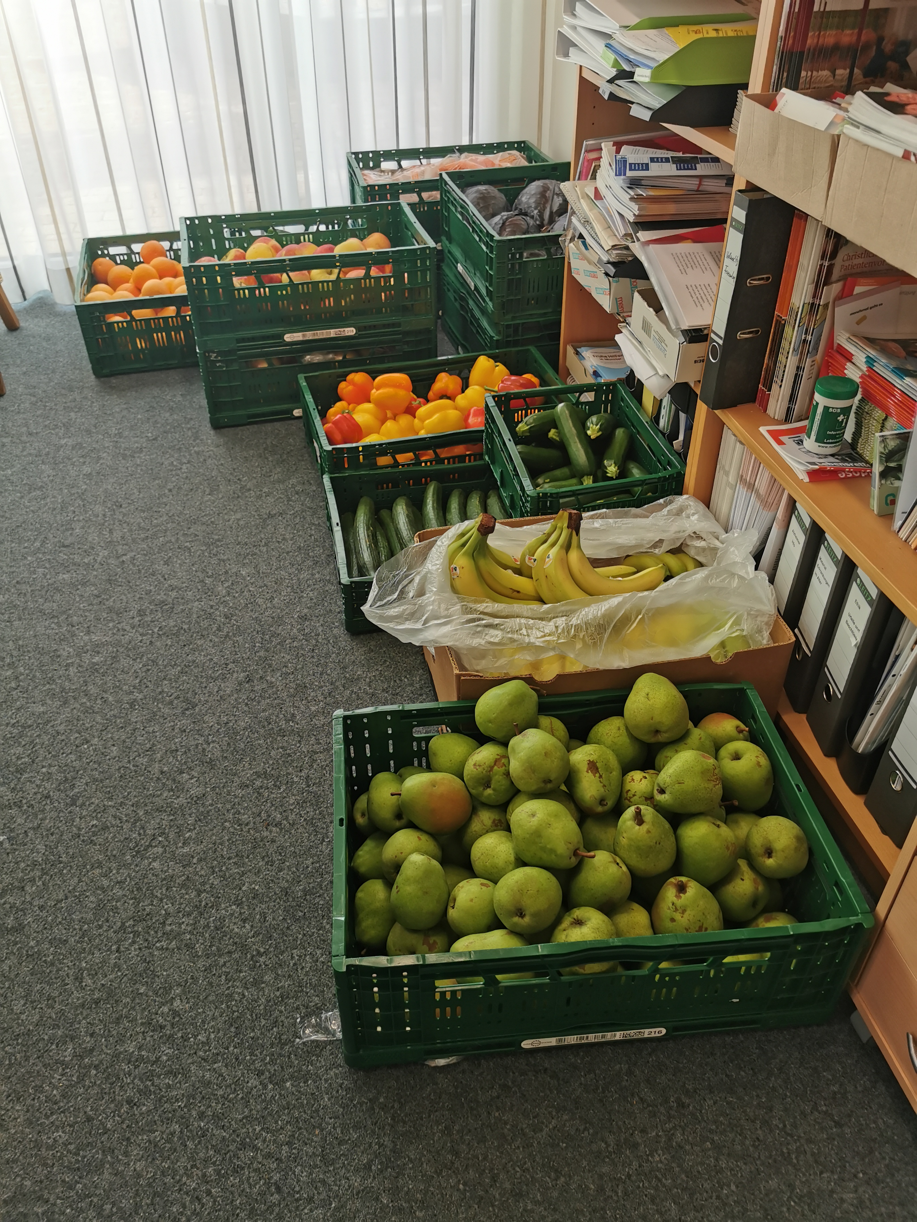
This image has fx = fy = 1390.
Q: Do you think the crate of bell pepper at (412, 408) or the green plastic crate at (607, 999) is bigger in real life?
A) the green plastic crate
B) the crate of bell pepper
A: A
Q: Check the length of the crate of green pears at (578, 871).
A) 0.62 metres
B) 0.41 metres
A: A
